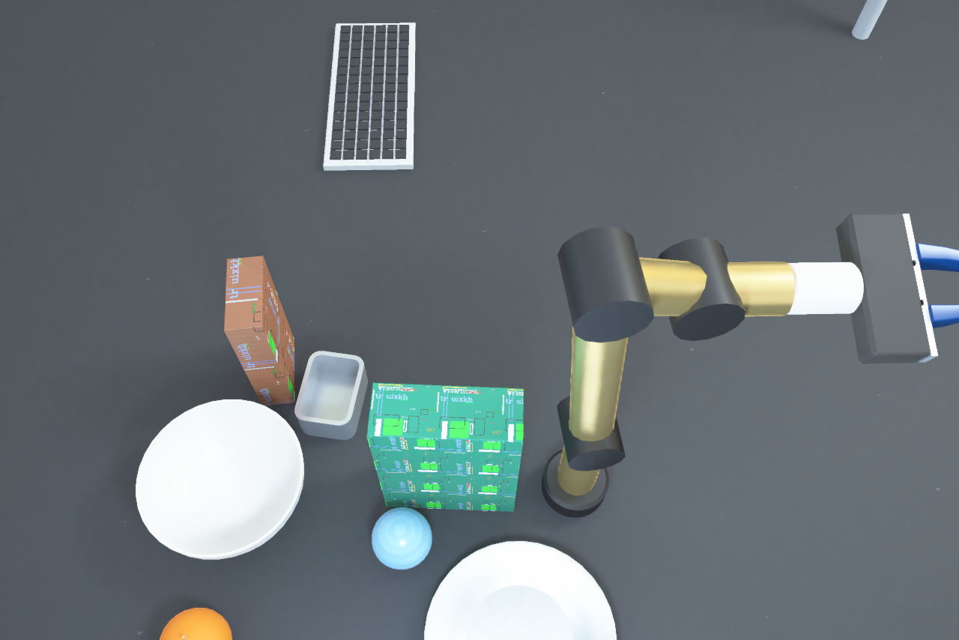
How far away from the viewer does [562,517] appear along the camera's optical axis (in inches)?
38.58

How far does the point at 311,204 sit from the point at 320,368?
0.895 ft

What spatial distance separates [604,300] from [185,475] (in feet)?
2.05

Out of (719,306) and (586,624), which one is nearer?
(719,306)

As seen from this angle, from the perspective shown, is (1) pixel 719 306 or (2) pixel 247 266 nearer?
(1) pixel 719 306

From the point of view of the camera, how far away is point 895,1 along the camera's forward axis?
56.48 inches

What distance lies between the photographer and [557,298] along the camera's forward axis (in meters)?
1.13

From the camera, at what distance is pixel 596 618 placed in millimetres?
907

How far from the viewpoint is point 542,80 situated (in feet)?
4.38

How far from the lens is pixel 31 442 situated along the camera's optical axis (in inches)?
40.21

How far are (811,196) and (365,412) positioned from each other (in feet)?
2.32

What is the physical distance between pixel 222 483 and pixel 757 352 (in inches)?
27.04

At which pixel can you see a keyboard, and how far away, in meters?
(371, 97), 1.294 meters

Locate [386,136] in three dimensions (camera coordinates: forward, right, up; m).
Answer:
(1.250, -0.138, 0.271)

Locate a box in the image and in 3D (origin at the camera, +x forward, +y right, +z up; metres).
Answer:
[259, 330], at (0.891, -0.232, -0.011)

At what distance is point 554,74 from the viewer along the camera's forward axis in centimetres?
134.1

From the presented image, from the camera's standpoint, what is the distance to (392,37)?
4.450 feet

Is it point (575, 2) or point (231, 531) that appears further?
point (575, 2)

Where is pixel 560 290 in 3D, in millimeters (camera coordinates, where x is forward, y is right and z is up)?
(1137, 109, 40)
